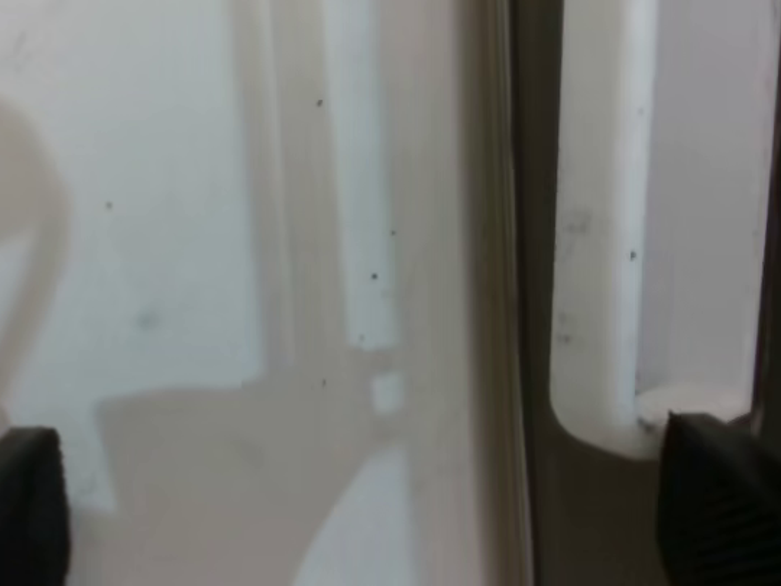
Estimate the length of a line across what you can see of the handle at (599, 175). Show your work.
Actual span ≈ 1.2 cm
Edge pixels: (557, 175), (647, 175)
Span in pixels = 647 - 557 = 90 px
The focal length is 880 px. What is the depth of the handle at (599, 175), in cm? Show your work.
Distance from the camera = focal length × actual span / span in pixels = 880 × 1.2 / 90 = 11.7 cm
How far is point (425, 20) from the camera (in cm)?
17.4
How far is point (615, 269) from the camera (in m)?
0.119
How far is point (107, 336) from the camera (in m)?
0.143
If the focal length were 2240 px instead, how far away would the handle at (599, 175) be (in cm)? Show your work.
Distance from the camera = focal length × actual span / span in pixels = 2240 × 1.2 / 90 = 29.9 cm
